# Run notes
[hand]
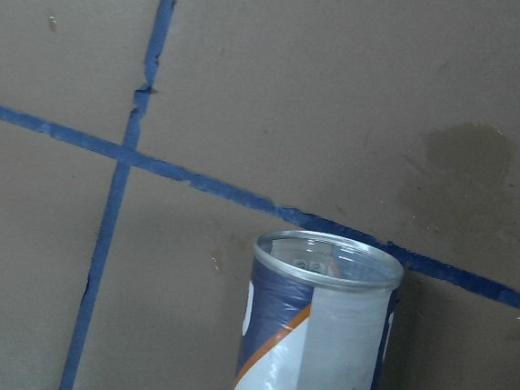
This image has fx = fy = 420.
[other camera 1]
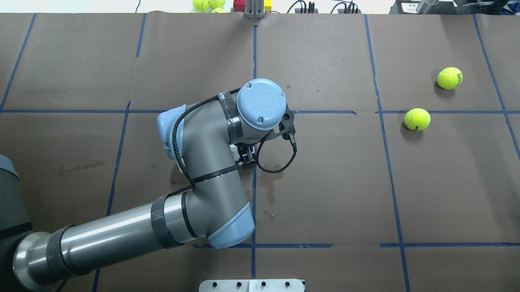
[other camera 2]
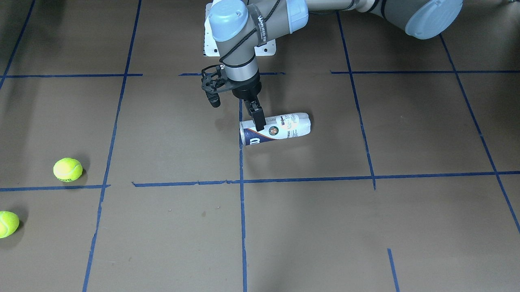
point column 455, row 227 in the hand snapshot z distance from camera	9.4 inches
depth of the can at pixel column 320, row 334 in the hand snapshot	7.4 inches
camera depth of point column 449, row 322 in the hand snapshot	9.6 inches
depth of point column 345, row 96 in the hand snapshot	9.5 inches
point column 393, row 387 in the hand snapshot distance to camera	10.1 inches
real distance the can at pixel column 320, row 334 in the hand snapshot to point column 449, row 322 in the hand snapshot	4.0 inches
